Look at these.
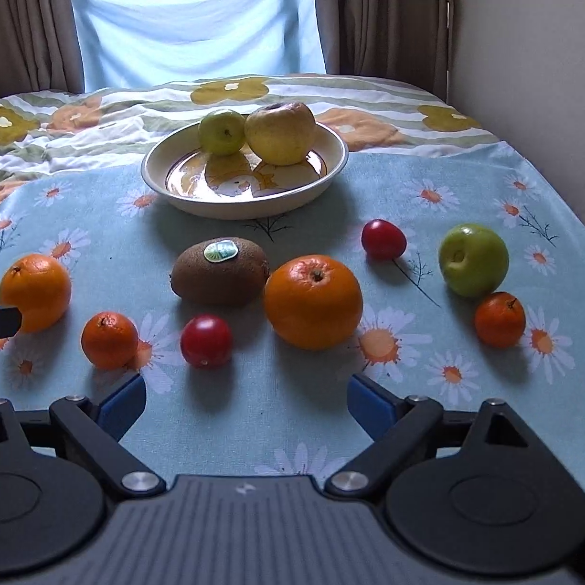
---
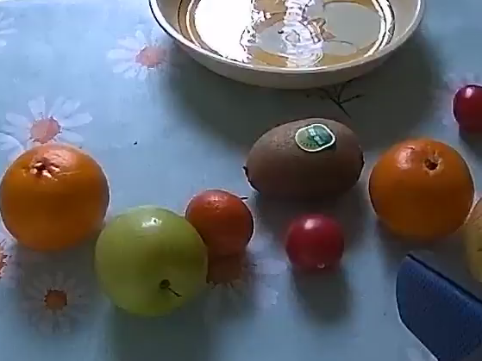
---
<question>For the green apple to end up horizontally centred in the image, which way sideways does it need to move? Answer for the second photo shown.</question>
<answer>right</answer>
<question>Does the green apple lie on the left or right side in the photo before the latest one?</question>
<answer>right</answer>
